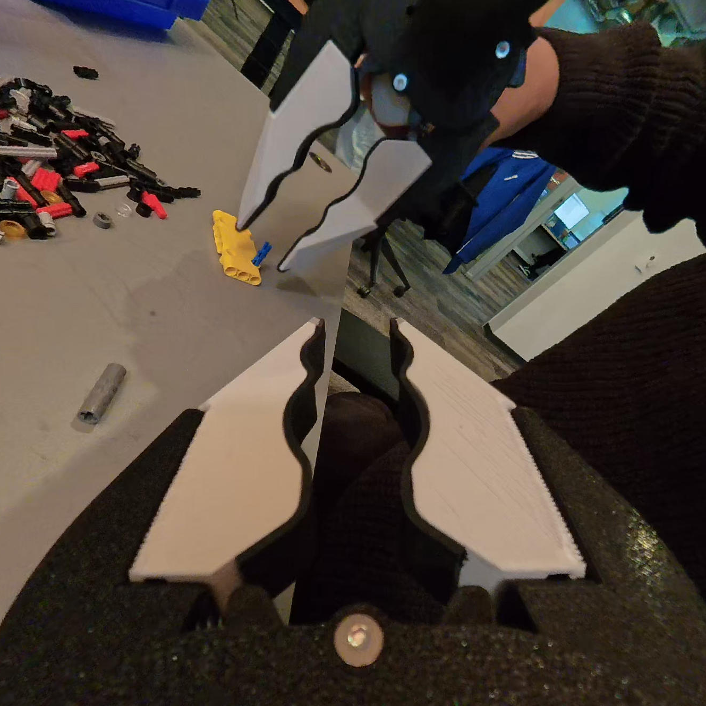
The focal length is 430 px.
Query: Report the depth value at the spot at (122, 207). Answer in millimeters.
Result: 227 millimeters
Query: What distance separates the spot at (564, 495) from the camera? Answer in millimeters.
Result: 74 millimeters
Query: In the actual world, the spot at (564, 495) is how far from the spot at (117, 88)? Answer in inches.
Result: 14.7 inches
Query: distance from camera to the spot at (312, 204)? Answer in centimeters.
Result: 42.1 centimeters
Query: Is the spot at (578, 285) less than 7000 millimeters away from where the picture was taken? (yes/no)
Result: yes
